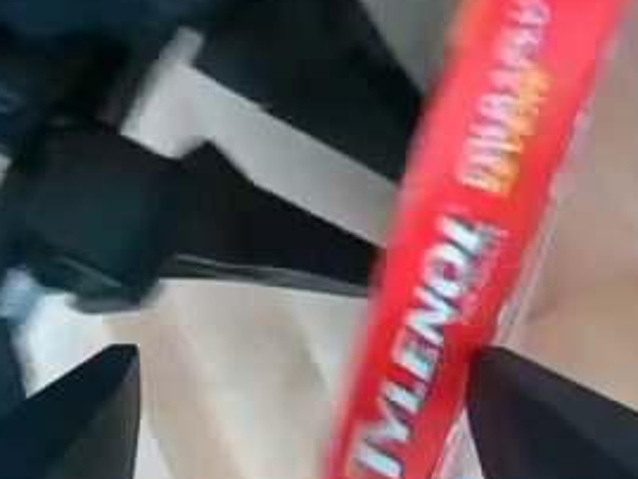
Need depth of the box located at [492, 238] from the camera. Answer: 0.106 m.
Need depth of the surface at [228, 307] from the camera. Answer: 0.232 m.
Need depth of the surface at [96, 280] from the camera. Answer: 0.116 m.
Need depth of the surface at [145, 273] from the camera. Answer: 0.115 m.
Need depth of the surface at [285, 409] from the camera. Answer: 0.219 m.
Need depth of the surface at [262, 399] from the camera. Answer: 0.225 m.
